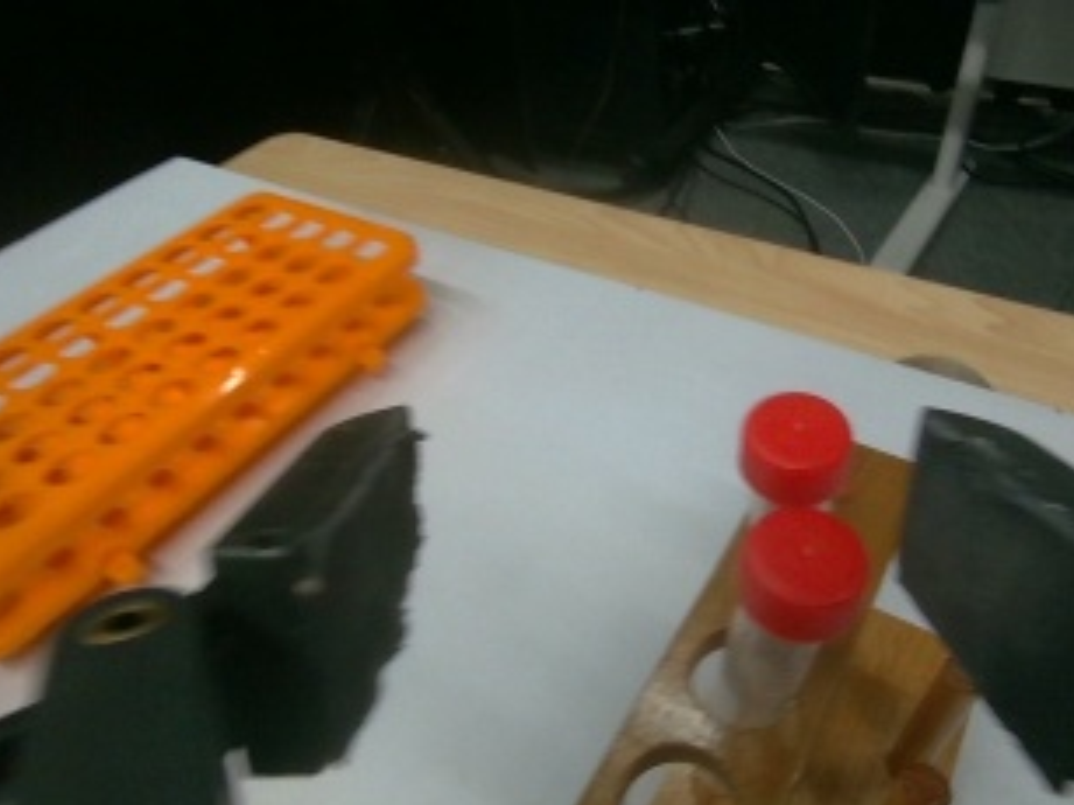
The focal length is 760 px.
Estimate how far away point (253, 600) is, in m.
0.066
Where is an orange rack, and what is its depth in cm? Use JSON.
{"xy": [36, 463], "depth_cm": 27.6}
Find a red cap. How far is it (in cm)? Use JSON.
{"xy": [802, 561], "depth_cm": 12.3}
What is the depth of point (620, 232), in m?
0.476
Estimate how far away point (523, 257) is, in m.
0.430
